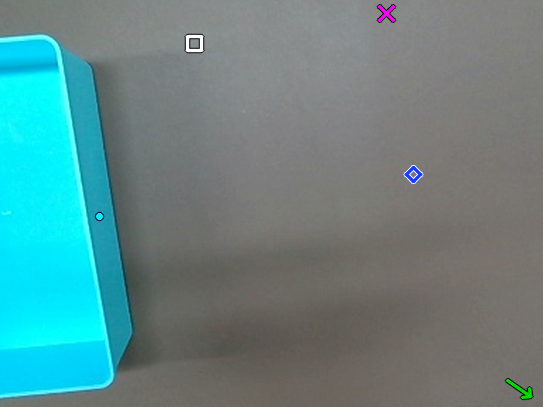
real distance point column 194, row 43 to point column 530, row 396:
557 mm
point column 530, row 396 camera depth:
622 mm
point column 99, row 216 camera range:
550 mm
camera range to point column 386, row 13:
565 mm
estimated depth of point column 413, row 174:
588 mm
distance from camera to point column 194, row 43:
576 mm
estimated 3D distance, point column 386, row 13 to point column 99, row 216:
353 mm
